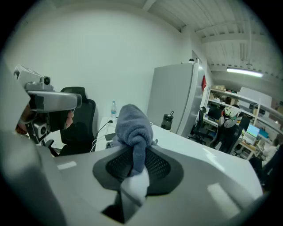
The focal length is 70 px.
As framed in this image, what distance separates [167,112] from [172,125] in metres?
0.15

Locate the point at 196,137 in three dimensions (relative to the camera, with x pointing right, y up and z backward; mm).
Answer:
(1793, -832, -1741)

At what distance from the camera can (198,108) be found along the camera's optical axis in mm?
705

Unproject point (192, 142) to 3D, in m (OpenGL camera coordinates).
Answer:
(0.169, -0.101, -0.176)

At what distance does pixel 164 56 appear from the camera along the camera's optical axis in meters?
0.87

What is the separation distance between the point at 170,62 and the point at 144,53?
0.51m

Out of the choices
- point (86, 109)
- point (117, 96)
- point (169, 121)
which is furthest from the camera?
point (117, 96)

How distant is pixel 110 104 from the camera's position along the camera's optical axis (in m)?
0.83

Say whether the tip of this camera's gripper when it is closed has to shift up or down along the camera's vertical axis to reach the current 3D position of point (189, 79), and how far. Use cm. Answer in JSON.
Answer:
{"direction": "up", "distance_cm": 33.0}

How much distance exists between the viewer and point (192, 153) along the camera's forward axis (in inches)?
5.37

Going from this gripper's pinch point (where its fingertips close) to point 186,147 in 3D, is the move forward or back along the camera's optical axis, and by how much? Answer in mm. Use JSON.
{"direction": "forward", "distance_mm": 48}

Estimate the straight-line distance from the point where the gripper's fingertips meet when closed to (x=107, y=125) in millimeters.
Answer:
654

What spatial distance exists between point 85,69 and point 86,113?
52.3 cm

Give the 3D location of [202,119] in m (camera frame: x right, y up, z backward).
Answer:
(1.568, -0.186, -1.340)

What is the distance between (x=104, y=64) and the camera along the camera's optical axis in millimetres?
630

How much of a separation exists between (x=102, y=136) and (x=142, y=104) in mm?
695

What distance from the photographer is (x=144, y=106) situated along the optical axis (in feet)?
3.39

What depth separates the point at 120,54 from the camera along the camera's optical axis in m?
0.65

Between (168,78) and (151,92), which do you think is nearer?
(168,78)

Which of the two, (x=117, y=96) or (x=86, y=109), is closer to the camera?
(x=86, y=109)

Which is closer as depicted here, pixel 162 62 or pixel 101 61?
pixel 101 61

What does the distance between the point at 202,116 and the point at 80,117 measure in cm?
238.0

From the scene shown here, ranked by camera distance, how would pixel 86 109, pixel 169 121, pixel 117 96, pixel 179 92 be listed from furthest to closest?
pixel 117 96, pixel 86 109, pixel 179 92, pixel 169 121

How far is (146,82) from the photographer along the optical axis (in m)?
0.92

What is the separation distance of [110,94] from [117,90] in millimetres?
103

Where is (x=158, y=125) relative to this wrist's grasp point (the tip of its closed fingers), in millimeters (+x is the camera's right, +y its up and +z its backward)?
(223, -111, -683)

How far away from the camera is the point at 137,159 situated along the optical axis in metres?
0.09
